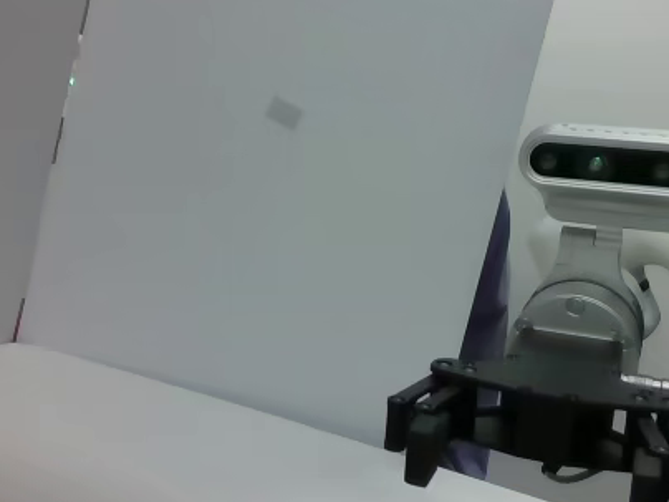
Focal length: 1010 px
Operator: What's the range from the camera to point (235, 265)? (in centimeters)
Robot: 94.1 centimeters.
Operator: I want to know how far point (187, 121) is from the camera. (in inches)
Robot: 36.9 inches.
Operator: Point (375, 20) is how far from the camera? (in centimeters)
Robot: 90.8 centimeters.
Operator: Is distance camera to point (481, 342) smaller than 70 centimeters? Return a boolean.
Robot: False
